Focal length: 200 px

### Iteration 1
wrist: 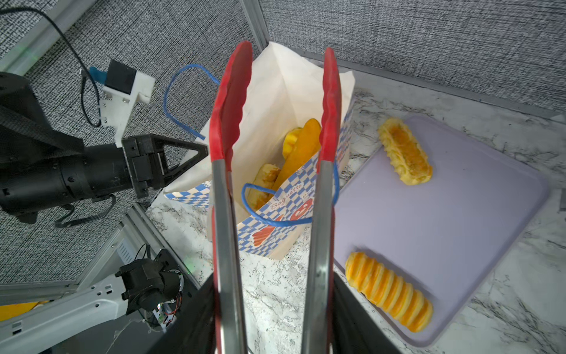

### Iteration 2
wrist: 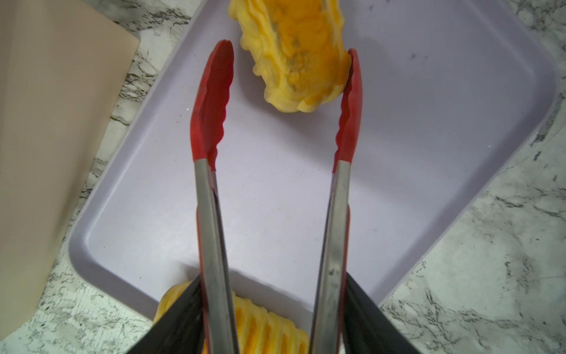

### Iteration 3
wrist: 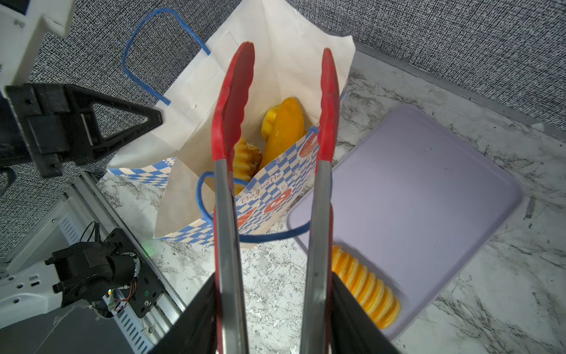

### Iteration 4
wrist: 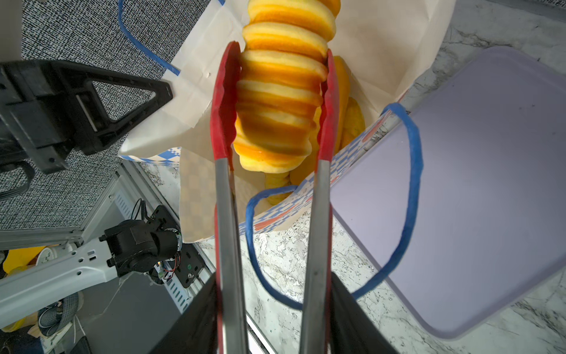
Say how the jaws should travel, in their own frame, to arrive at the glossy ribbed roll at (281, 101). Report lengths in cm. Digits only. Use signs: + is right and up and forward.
[0.6, 6.9, 5.7]

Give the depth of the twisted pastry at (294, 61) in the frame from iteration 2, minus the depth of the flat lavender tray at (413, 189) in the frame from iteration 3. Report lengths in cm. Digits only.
-27.7

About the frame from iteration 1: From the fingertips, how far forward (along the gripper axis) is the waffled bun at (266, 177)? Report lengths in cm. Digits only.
29.5

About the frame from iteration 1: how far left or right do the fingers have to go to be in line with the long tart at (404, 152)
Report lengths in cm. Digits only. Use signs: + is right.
27.6

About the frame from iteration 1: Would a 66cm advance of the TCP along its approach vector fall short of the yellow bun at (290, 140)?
no

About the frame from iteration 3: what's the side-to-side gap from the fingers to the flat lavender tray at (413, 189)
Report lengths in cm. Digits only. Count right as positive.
28.4

